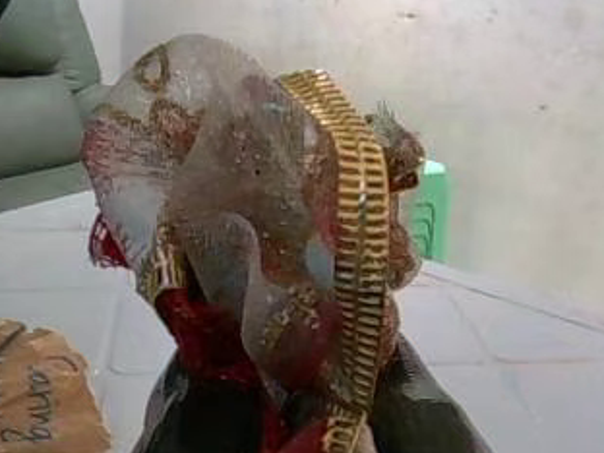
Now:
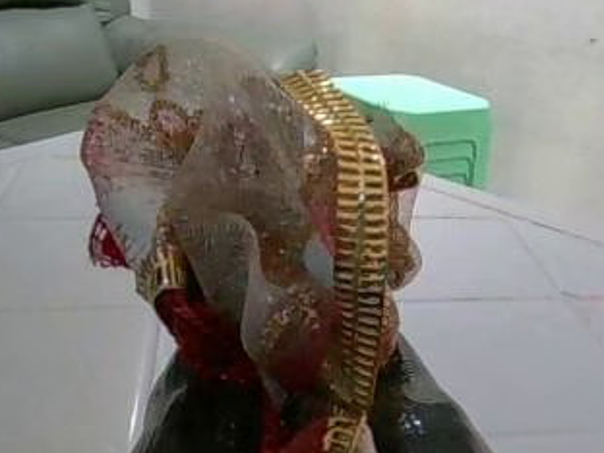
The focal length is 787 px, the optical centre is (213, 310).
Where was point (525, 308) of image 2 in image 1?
[457, 373]
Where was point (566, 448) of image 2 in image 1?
out of view
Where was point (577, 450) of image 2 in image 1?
out of view
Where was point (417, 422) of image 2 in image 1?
on the gripper
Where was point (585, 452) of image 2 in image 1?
out of view
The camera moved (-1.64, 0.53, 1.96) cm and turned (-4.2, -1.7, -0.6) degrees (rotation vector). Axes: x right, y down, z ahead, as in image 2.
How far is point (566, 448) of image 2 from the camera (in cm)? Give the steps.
Same point in image 1: out of view, so can't triangulate
Estimated depth ~ 31.0 cm
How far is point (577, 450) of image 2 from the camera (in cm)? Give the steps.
Same point in image 1: out of view, so can't triangulate
Estimated depth ~ 31.1 cm
